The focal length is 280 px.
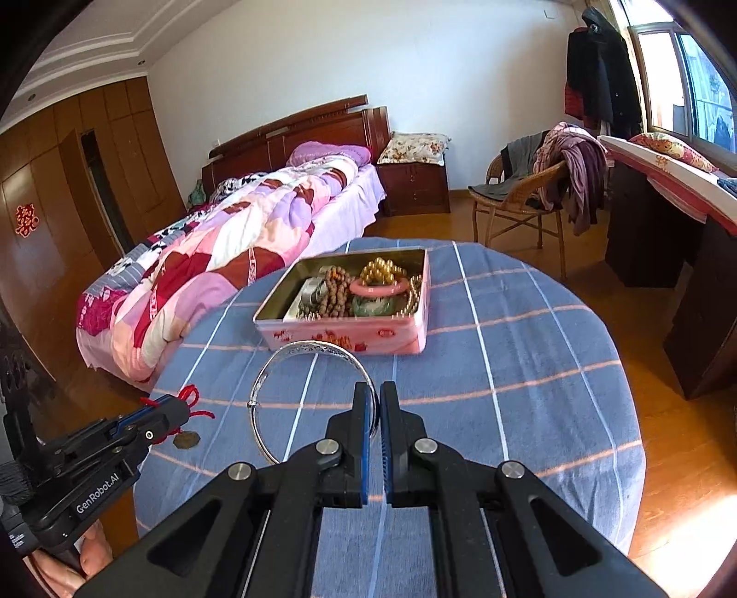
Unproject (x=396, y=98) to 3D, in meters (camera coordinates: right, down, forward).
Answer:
(0.202, -1.793, 1.810)

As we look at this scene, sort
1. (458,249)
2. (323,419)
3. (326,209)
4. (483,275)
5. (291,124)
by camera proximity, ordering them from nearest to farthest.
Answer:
(323,419)
(483,275)
(458,249)
(326,209)
(291,124)

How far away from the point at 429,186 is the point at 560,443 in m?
2.089

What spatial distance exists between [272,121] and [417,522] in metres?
2.942

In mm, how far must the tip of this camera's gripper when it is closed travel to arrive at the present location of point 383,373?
149

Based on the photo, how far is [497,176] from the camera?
127.8 cm

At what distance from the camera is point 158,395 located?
295 millimetres

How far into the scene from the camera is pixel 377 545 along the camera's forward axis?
14.9 cm

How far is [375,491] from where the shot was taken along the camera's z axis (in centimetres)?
18.5

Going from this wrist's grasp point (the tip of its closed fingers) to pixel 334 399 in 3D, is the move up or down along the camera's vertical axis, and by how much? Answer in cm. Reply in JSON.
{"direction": "down", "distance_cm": 4.2}

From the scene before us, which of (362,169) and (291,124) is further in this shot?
(291,124)

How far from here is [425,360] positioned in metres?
0.278

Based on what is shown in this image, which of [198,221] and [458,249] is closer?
[458,249]

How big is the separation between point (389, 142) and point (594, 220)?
63.67 inches

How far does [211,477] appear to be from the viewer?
0.677ft

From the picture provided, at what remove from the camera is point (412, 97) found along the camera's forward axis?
5.838ft

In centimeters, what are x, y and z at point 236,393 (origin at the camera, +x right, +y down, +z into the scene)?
(-15.4, 8.8, 29.0)

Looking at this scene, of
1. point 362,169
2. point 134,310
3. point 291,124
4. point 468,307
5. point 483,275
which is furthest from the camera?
point 291,124

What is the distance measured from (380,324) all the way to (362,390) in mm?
164

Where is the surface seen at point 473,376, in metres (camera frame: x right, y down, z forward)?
(0.095, 0.055, 0.248)

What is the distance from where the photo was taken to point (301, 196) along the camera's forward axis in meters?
1.070

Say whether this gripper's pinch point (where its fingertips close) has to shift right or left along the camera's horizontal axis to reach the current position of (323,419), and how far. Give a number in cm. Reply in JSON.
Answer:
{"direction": "left", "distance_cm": 4.6}

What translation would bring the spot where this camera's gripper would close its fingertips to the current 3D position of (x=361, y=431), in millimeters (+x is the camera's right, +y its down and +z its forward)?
(-4, 1, -42)

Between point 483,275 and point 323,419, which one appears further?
point 483,275

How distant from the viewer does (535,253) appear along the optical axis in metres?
1.386

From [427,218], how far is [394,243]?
172.6 centimetres

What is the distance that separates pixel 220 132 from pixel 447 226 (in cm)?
254.8
